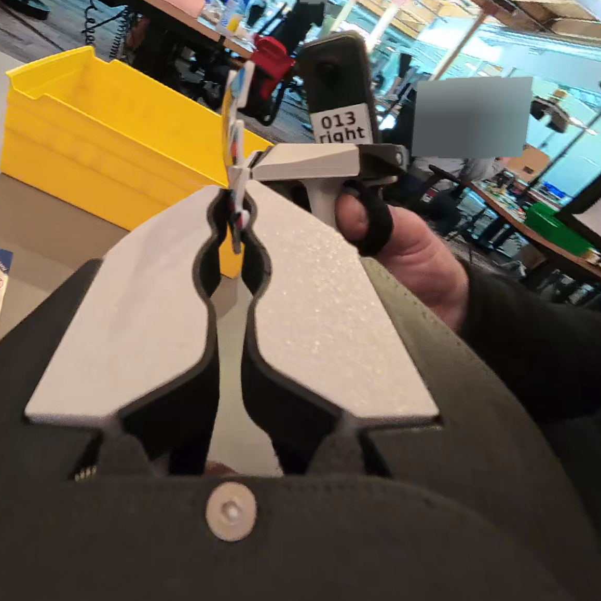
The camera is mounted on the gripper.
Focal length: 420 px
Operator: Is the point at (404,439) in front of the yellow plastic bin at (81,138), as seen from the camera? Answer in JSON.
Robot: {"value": true}
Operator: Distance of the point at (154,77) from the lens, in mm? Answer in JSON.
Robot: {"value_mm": 2433}
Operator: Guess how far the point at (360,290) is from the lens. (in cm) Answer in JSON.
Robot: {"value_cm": 9.0}
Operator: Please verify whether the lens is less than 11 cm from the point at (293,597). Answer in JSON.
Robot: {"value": true}
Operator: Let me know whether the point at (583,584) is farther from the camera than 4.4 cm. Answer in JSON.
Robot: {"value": true}
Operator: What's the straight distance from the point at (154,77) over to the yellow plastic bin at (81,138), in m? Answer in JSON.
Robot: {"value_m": 2.617}
